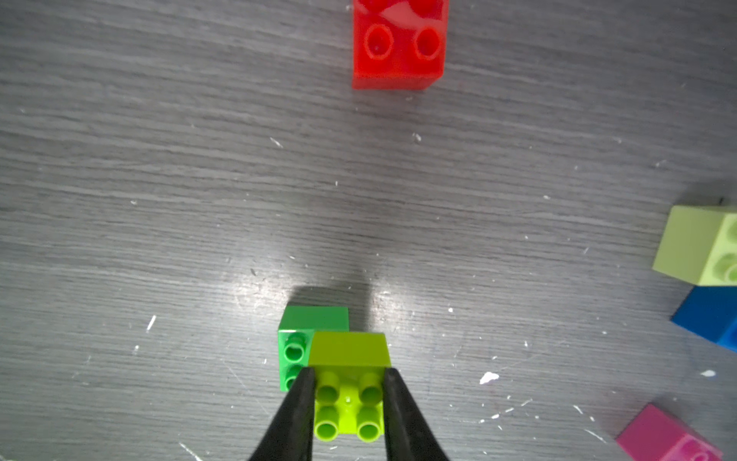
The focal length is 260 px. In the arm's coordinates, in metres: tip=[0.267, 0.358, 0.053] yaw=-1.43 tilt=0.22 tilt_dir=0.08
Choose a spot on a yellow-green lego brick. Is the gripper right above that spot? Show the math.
Yellow-green lego brick: pixel (349, 350)
Going straight down, the gripper lands at: (357, 380)
Error right in the picture ≈ -0.003 m
Error up in the picture ≈ 0.007 m
Picture right, in the arm's axes = (cos(yaw), sin(yaw)) = (cos(-1.43), sin(-1.43)) = (0.140, -0.990)
Picture up, in the arm's axes = (-sin(yaw), cos(yaw)) = (0.990, 0.140)
Move = error right · picture right + error up · picture up = -0.003 · (0.140, -0.990) + 0.007 · (0.990, 0.140) = (0.007, 0.004) m
Target = tip + move = (0.267, 0.358) + (0.007, 0.004) = (0.274, 0.362) m
Length of the move = √(0.007² + 0.004²) = 0.008 m
Lined up (within 0.02 m)? 0.008 < 0.02, so yes
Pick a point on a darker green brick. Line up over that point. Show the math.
Darker green brick: pixel (310, 319)
Going straight down, the gripper lands at: (357, 380)
Error right in the picture ≈ -0.021 m
Error up in the picture ≈ 0.006 m
Picture right, in the arm's axes = (cos(yaw), sin(yaw)) = (cos(-1.43), sin(-1.43)) = (0.140, -0.990)
Picture up, in the arm's axes = (-sin(yaw), cos(yaw)) = (0.990, 0.140)
Move = error right · picture right + error up · picture up = -0.021 · (0.140, -0.990) + 0.006 · (0.990, 0.140) = (0.003, 0.022) m
Target = tip + move = (0.267, 0.358) + (0.003, 0.022) = (0.270, 0.380) m
Length of the move = √(0.003² + 0.022²) = 0.022 m
Already lined up (within 0.02 m)? 0.022 ≥ 0.02, so no
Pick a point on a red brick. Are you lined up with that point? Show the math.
Red brick: pixel (399, 47)
Going straight down, the gripper lands at: (357, 380)
Error right in the picture ≈ 0.014 m
Error up in the picture ≈ 0.107 m
Picture right, in the arm's axes = (cos(yaw), sin(yaw)) = (cos(-1.43), sin(-1.43)) = (0.140, -0.990)
Picture up, in the arm's axes = (-sin(yaw), cos(yaw)) = (0.990, 0.140)
Move = error right · picture right + error up · picture up = 0.014 · (0.140, -0.990) + 0.107 · (0.990, 0.140) = (0.108, 0.001) m
Target = tip + move = (0.267, 0.358) + (0.108, 0.001) = (0.375, 0.359) m
Length of the move = √(0.108² + 0.001²) = 0.108 m
Lined up (within 0.02 m)? 0.108 ≥ 0.02, so no
